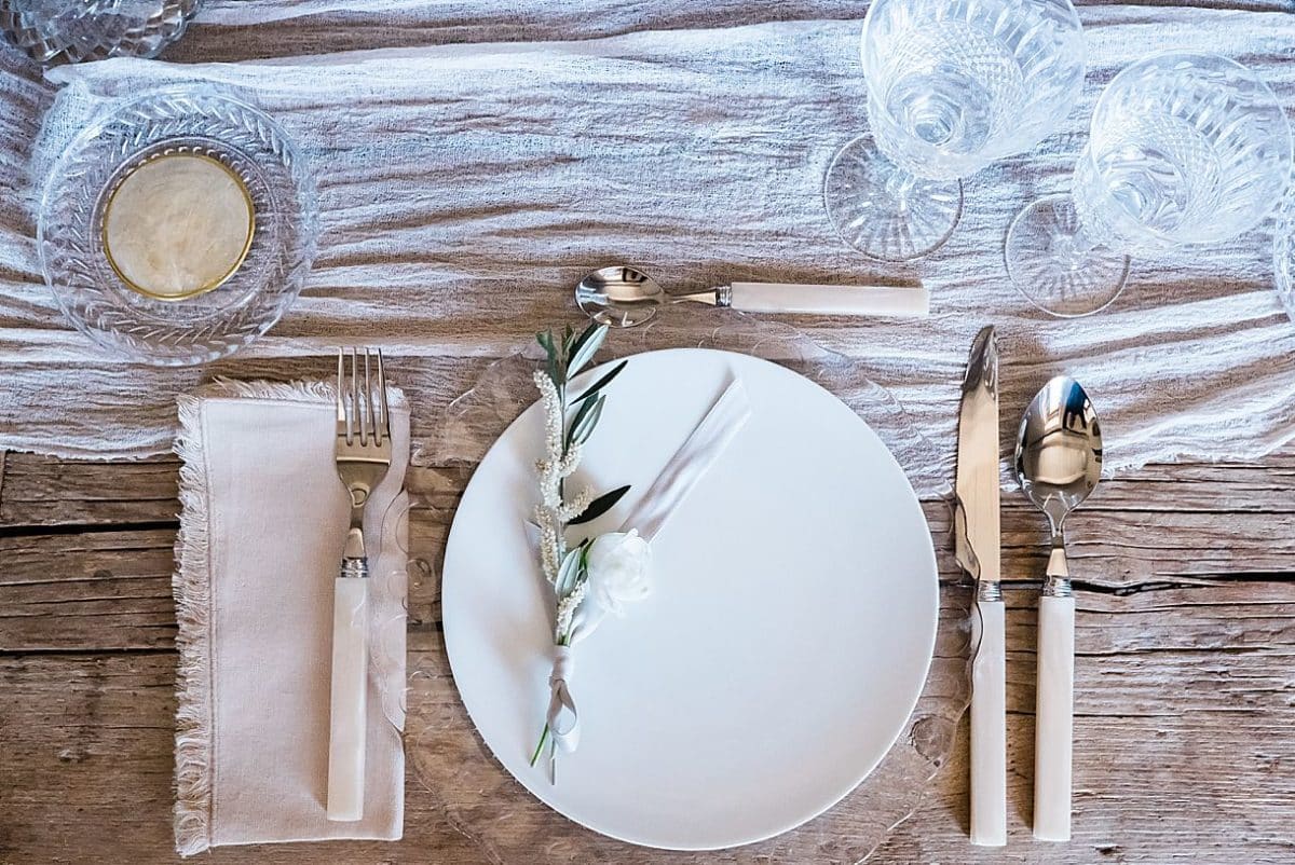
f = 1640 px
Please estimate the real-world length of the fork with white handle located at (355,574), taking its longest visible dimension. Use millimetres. about 217mm
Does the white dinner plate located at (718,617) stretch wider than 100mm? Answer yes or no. yes
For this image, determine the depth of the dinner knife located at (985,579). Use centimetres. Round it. about 76cm
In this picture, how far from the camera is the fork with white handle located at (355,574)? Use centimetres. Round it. about 75cm
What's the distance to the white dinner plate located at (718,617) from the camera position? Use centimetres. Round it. about 75cm
